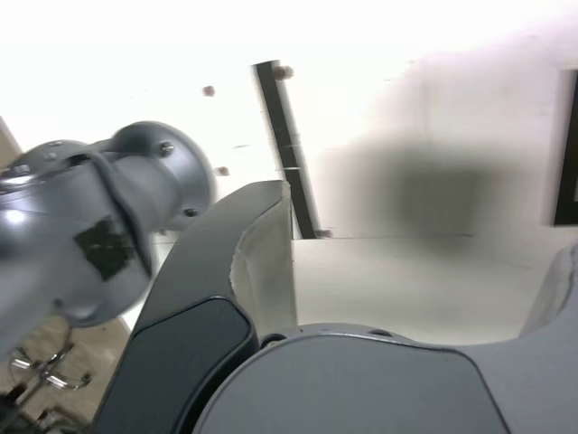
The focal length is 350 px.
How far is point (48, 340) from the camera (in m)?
2.088
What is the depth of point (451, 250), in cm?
28.1
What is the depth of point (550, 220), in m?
0.246
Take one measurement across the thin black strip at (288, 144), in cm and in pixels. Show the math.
Actual span ≈ 14.8 cm
Edge pixels: (266, 62), (313, 238)
Apparent span = √((313 − 266)² + (238 − 62)²) = 182 px
